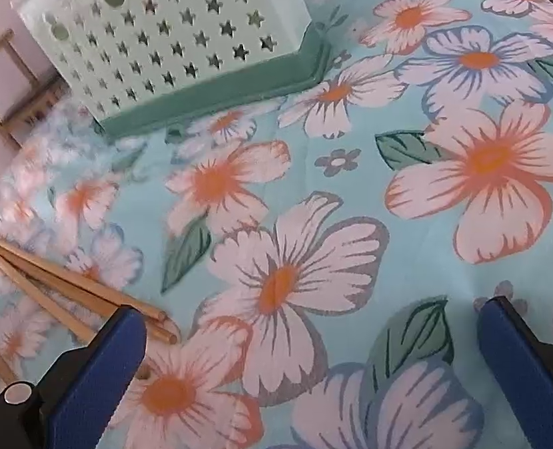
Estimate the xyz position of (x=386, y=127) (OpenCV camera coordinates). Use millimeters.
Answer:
(45, -40, 162)

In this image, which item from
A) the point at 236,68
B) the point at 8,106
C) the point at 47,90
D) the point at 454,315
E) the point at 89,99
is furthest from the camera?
the point at 8,106

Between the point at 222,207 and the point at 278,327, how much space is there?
0.227 ft

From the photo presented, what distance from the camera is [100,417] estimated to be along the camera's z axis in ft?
0.274

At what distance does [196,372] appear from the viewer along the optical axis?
0.429ft

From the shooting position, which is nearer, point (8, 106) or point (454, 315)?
point (454, 315)

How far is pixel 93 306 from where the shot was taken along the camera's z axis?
0.175 m

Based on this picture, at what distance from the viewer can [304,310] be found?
12.8cm

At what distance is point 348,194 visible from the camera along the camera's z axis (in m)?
0.150

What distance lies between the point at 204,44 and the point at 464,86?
0.148 metres

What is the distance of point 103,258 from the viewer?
0.643 ft

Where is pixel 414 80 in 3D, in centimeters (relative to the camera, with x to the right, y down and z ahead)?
(6.2, -6.5, 17.0)

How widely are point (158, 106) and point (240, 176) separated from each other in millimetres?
116

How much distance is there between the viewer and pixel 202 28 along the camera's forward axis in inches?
8.33

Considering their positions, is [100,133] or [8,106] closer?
[100,133]

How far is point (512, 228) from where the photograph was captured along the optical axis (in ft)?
0.360

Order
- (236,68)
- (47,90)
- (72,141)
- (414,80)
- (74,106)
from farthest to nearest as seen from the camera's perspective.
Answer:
(47,90) > (74,106) > (72,141) > (236,68) > (414,80)

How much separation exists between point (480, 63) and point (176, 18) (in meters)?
0.164

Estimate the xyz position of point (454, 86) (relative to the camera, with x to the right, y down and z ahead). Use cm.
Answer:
(7.5, -5.9, 15.7)

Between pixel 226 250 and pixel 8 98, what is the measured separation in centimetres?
184.4

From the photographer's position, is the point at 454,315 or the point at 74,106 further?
the point at 74,106

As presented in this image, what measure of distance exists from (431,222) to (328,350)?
0.171 ft

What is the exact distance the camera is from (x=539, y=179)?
0.114 m
